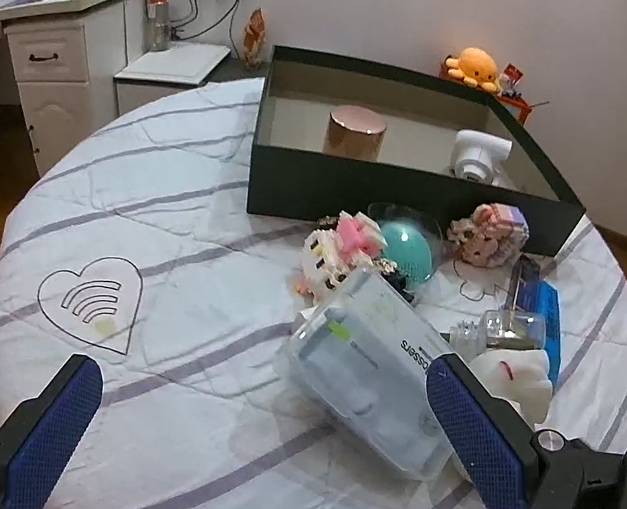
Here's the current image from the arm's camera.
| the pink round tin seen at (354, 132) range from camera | 10.9 inches |
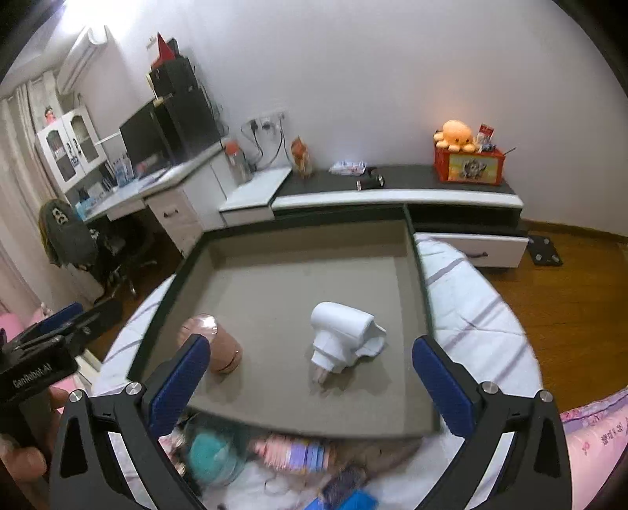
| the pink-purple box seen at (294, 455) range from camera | 4.6 inches |
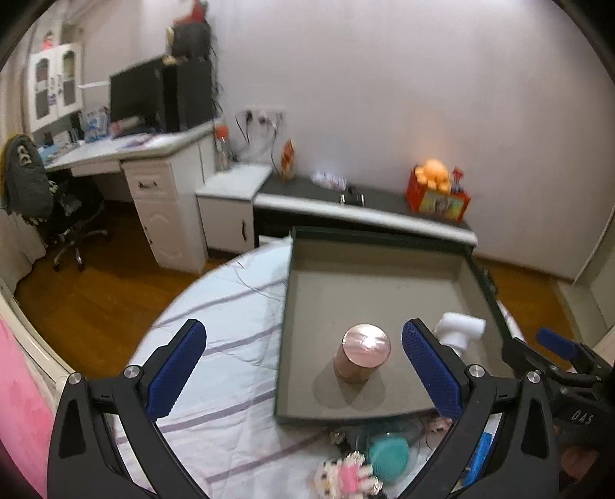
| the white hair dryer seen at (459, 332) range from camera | 8.4 inches |
